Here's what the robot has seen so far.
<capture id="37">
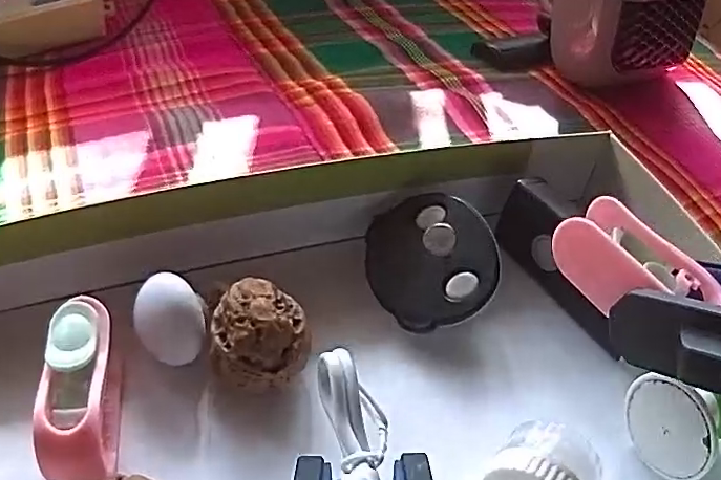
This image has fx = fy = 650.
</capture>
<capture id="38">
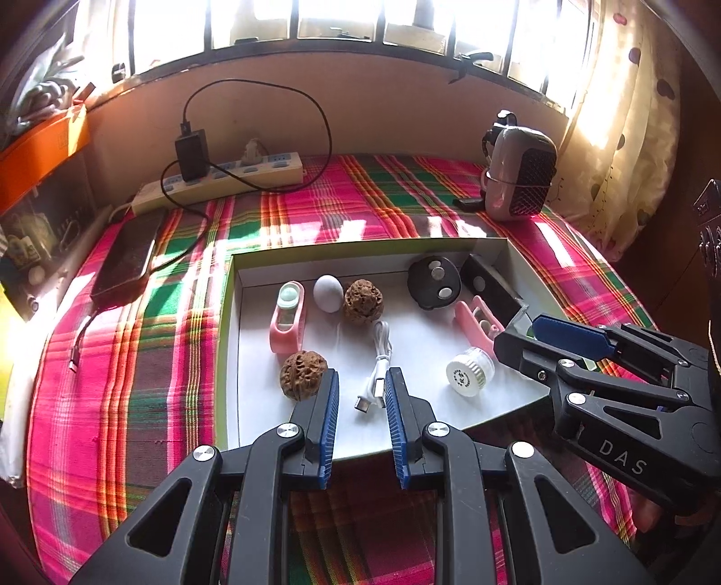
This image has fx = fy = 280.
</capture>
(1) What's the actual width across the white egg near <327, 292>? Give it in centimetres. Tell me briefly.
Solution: Around 2.2 centimeters across.
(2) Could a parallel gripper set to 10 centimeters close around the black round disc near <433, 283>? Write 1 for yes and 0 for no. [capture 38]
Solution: 1
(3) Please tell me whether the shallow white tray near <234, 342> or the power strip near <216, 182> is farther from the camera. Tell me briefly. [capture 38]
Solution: The power strip.
